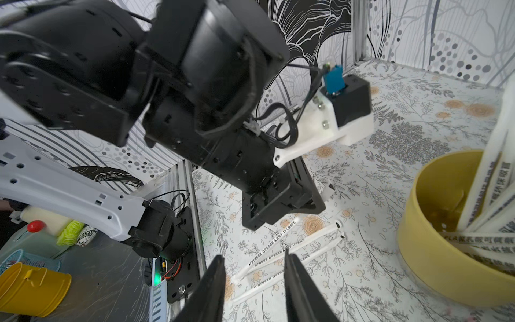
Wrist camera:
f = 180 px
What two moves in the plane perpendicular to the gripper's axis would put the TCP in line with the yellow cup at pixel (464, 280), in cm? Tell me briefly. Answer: Shift 18.6 cm right and 7.2 cm down.
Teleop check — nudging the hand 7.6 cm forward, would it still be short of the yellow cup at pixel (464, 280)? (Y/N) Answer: N
